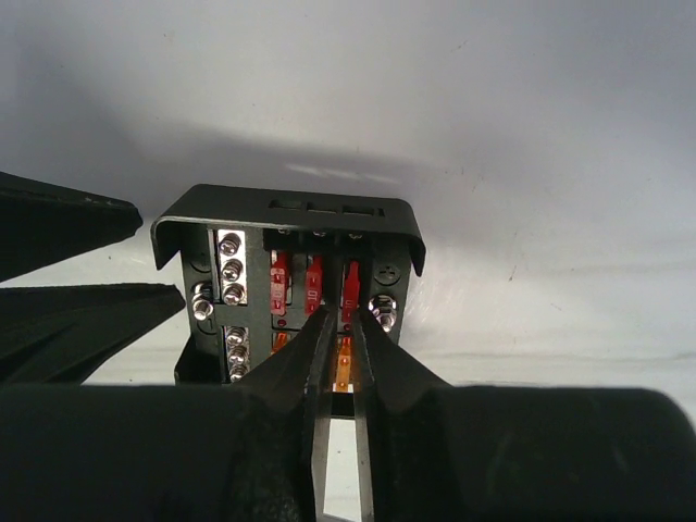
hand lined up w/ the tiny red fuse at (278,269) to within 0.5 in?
No
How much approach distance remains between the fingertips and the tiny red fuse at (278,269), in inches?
0.4 in
